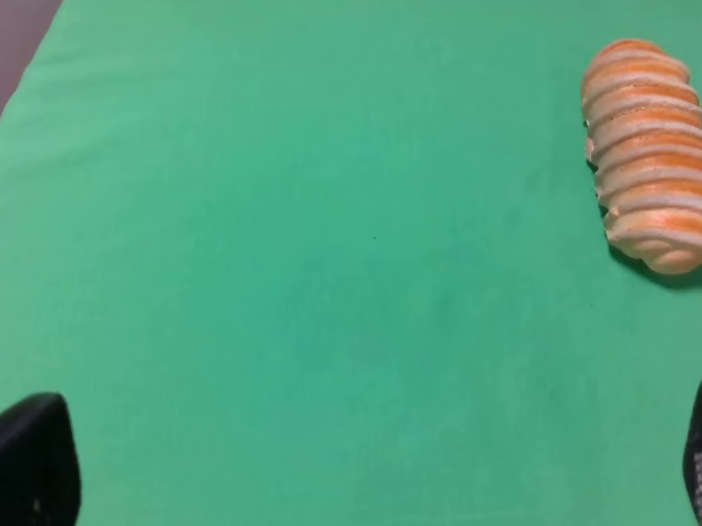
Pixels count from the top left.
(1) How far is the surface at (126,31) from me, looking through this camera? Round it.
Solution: 46 cm
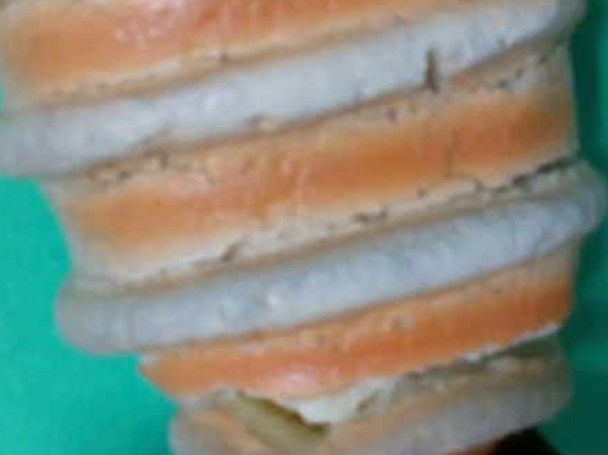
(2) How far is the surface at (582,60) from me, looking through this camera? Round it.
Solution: 11 cm
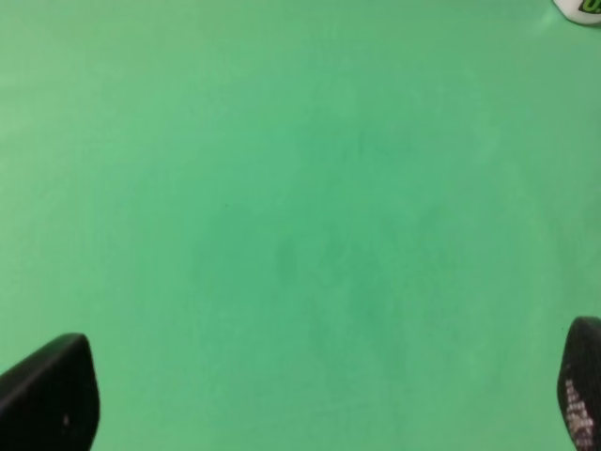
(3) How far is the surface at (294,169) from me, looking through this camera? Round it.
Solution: 41 cm
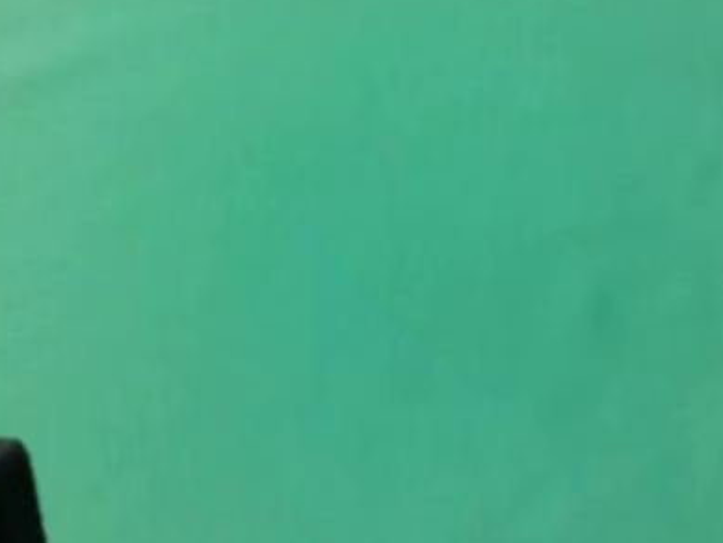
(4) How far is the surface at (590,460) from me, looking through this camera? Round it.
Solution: 35 cm
